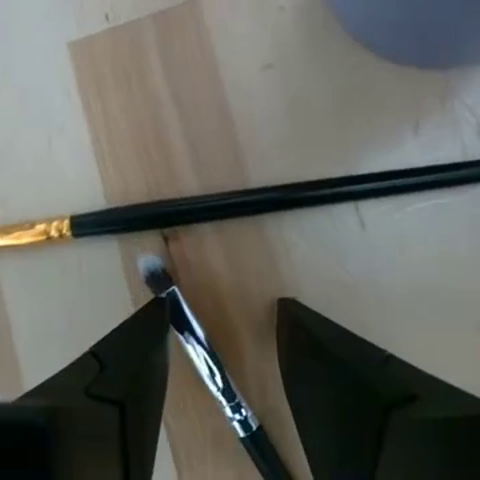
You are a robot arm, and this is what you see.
Estimate the sideways and vertical offset of the thin silver-ferruled brush located at (196, 350) from the gripper's line of sight. Measure in mm.
Answer:
The offset is 7 mm left and 3 mm down.
Along the viewing direction, how far away is the thin silver-ferruled brush located at (196, 350), in mm?
Answer:
The thin silver-ferruled brush located at (196, 350) sits about 101 mm away.
